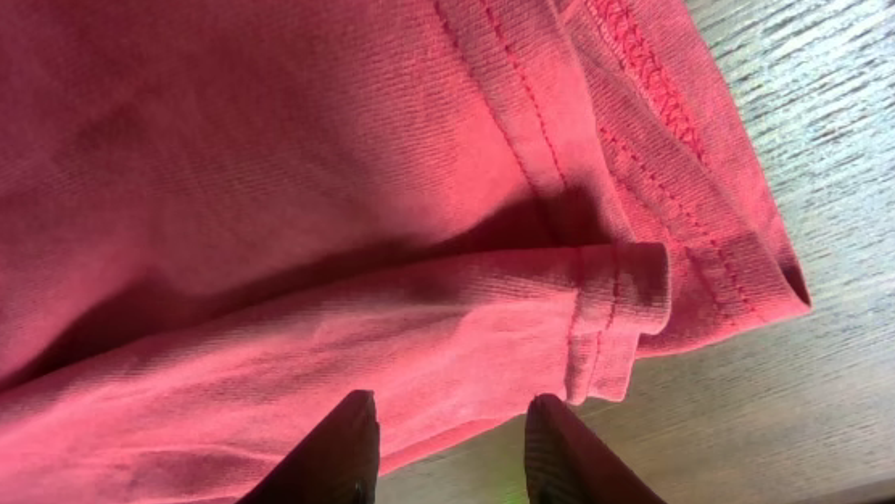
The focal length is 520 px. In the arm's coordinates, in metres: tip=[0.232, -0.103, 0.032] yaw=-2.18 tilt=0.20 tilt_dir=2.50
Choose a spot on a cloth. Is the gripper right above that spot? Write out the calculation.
Cloth: pixel (343, 165)
Spot straight below the gripper: (451, 318)
Gap right in the image ~ -0.021 m
Gap up in the image ~ 0.033 m
Image right, in the arm's axes = (cos(yaw), sin(yaw)) = (cos(-2.18), sin(-2.18)) = (-0.572, -0.820)
Image up, in the arm's axes = (-sin(yaw), cos(yaw)) = (0.820, -0.572)
Move = gap right * image right + gap up * image up = -0.021 * (-0.572, -0.820) + 0.033 * (0.820, -0.572) = (0.039, -0.002) m
New position = tip + move = (0.232, -0.103) + (0.039, -0.002) = (0.271, -0.105) m
Length of the move = sqrt(0.039**2 + (-0.002)**2) = 0.039 m
Lined up (within 0.02 m)? 0.039 >= 0.02, so no
